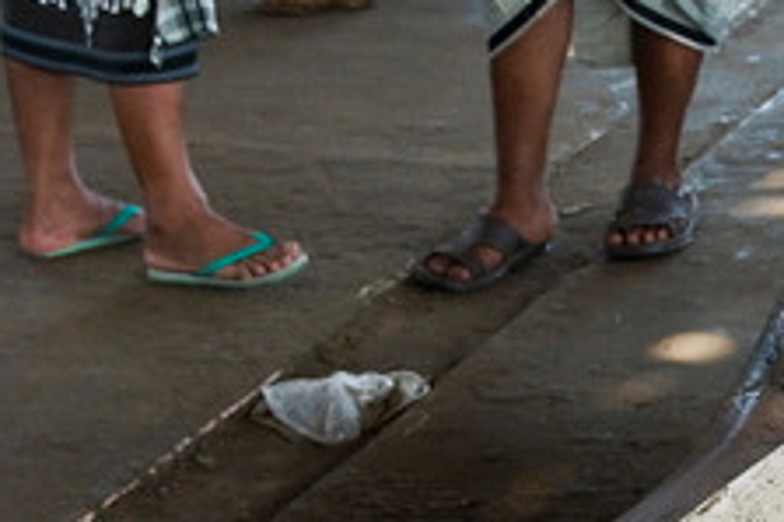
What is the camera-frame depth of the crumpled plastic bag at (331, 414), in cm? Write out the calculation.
Opposite edges: (255, 413), (429, 389)
True size parallel to the image plane ≈ 31.0 cm
Apparent size = √((429 - 255)² + (413 - 389)²) = 176 px
Focal length ≈ 2260 px
Depth = focal length × true size / apparent size = 2260 × 31.0 / 176 = 398.1 cm
